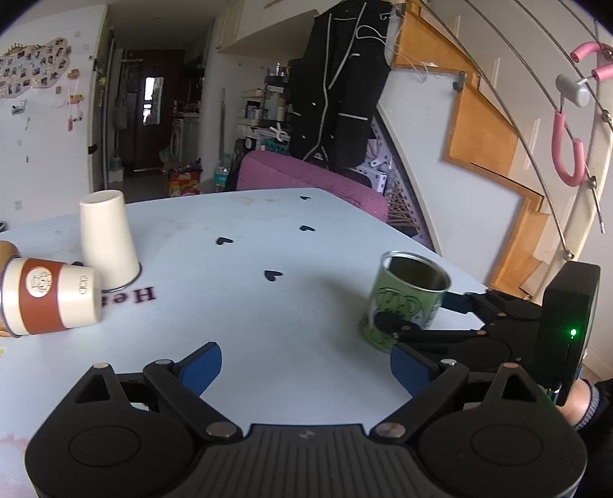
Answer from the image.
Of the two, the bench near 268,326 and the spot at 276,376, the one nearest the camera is the spot at 276,376.
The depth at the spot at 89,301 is 20.4 centimeters.
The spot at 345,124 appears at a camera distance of 79.6 centimeters.
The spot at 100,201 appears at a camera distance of 23.9 centimeters.
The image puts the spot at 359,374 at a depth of 24.8 centimeters.
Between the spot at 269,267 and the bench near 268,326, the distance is 11.6 centimeters.
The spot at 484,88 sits 49.7 centimeters from the camera.
